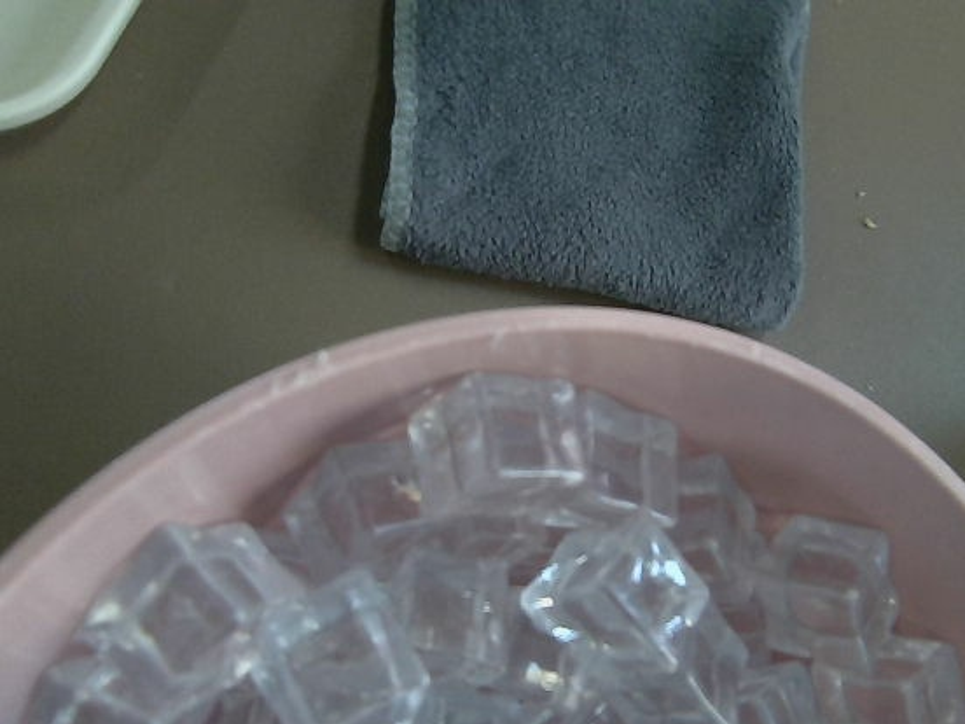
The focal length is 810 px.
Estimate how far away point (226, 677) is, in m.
0.131
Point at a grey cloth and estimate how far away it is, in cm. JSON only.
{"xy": [603, 147], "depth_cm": 22.7}
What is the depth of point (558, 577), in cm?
14.9
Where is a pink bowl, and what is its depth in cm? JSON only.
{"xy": [813, 446], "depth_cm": 15.3}
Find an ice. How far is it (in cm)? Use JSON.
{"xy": [340, 674], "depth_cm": 13.4}
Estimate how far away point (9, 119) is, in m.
0.178
